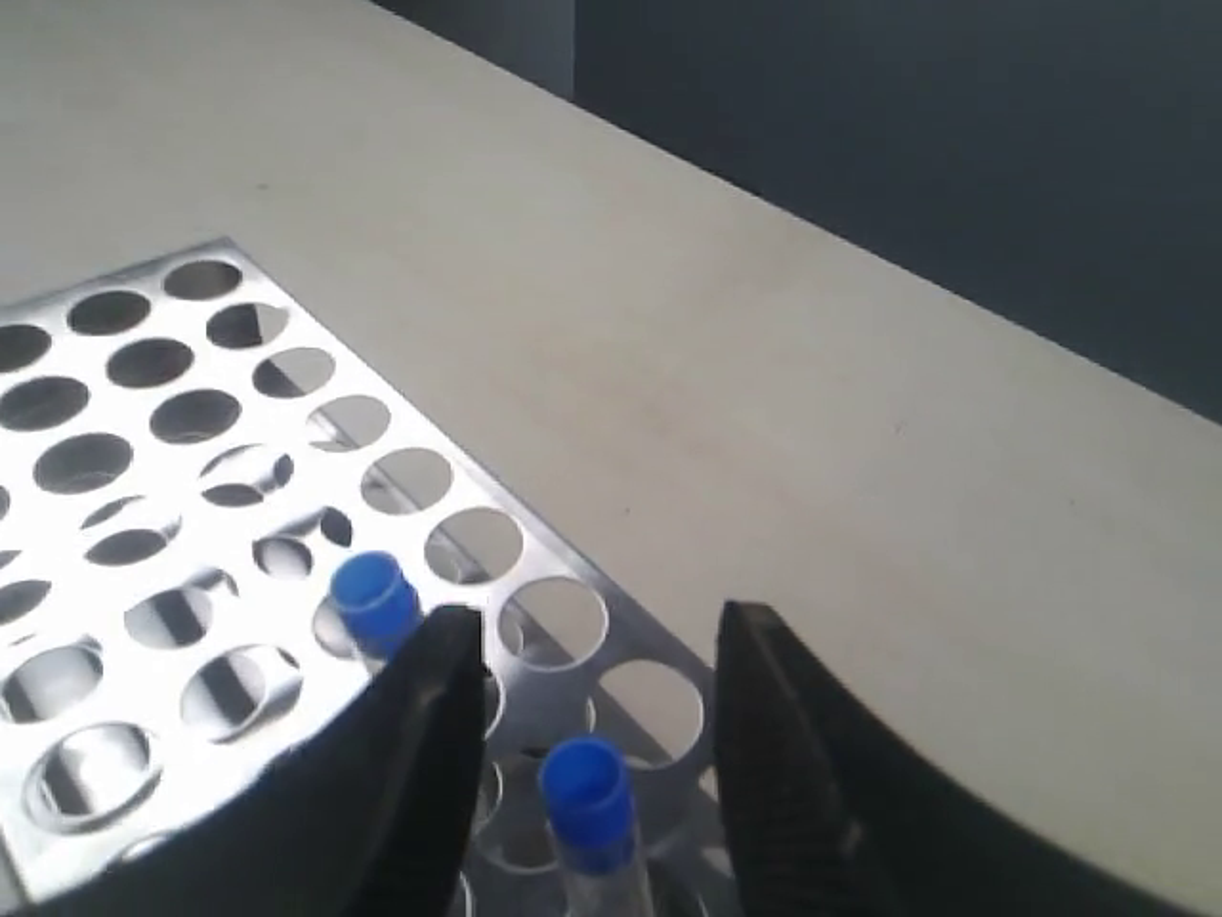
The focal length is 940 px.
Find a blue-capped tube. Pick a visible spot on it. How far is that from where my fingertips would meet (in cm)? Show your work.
Where the fingertips would meet: at (604, 669), depth: about 12.0 cm
Blue-capped tube: at (375, 600), depth: about 14.3 cm
Ahead = object depth - fingertip depth = 14.3 - 12.0 = 2.3 cm
Right of the fingertips: about -3.5 cm
Down from the fingertips: about -0.4 cm
Distance = sqrt(ahead^2 + right^2 + down^2) = sqrt(2.3^2 + (-3.5)^2 + (-0.4)^2) = 4.2 cm
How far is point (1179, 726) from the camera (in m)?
0.27
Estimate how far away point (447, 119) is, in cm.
54.9
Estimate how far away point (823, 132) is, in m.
0.82
